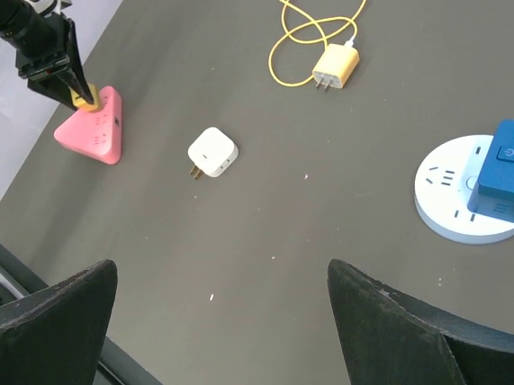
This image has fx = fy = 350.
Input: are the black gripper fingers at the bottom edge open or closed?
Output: They're open, with a wide gap between them.
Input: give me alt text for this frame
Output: Wrist-camera view of a grey surface with white, yellow, pink and blue plugs and power strips, and black gripper fingers in the foreground.
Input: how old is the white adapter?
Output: Can't tell from a photo.
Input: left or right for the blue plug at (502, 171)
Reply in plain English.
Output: The blue plug at (502, 171) is positioned to the gripper's right.
